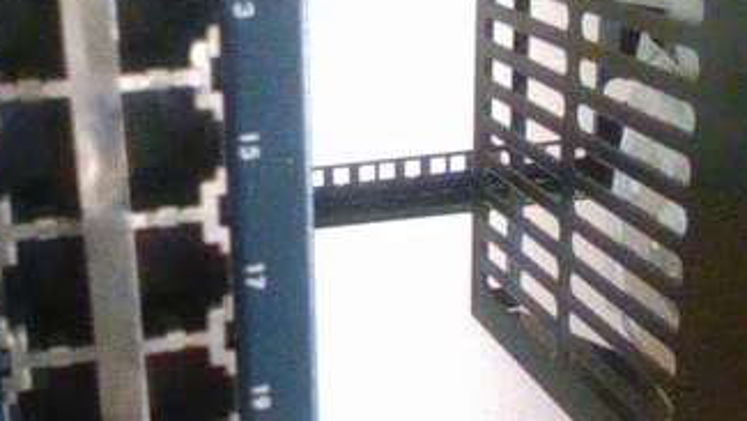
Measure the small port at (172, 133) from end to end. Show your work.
Physical size ≈ 1.1 cm
Edge pixels: (168, 91), (179, 206)
Apparent size = √((179 - 168)² + (206 - 91)²) = 116 px
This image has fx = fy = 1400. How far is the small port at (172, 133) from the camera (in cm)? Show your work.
Distance from the camera = focal length × physical size / apparent size = 1400 × 1.1 / 116 = 13.3 cm
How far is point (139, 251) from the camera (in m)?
0.147
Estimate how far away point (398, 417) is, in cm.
363.1
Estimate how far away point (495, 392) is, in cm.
363.0
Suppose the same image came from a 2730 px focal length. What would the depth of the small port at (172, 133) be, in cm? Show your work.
Distance from the camera = focal length × physical size / apparent size = 2730 × 1.1 / 116 = 25.9 cm
